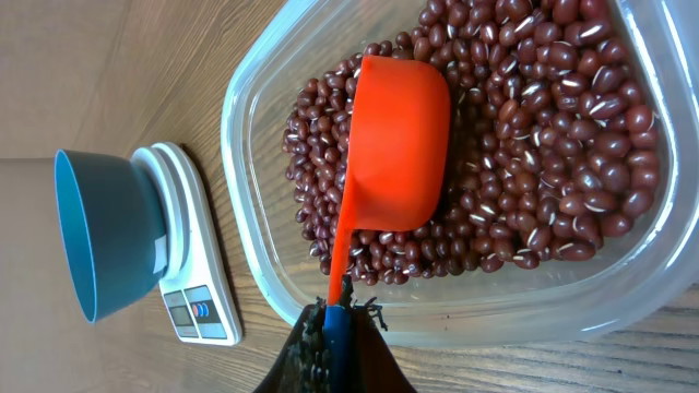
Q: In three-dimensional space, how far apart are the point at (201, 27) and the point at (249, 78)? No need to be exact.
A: Best guess: 9 in.
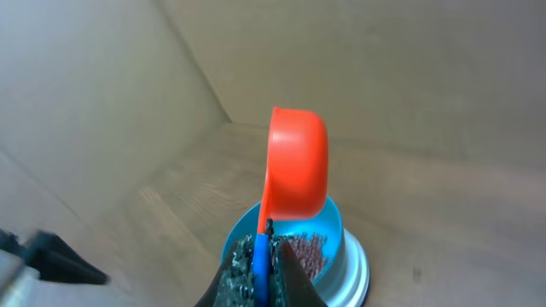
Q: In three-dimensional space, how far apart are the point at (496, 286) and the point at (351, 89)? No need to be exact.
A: Best guess: 14 in.
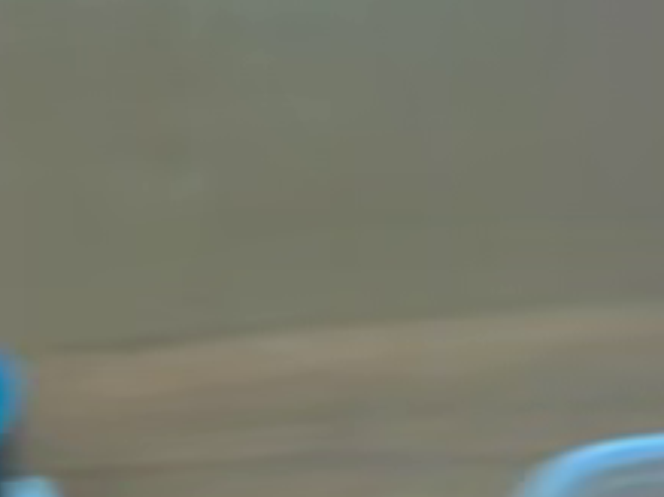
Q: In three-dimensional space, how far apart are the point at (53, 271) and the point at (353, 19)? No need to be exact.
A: Best guess: 10 in.
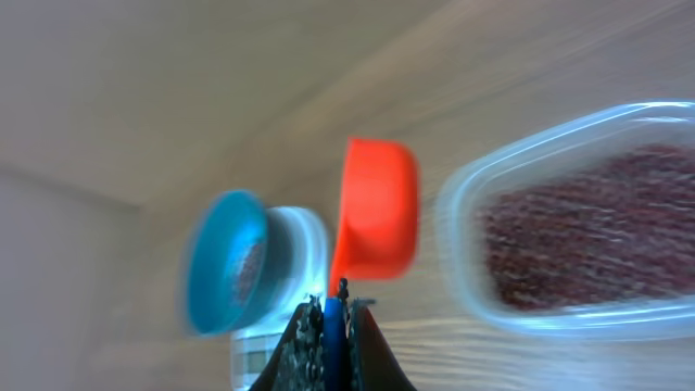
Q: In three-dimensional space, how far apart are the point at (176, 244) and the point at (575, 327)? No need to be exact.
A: Best guess: 30 in.
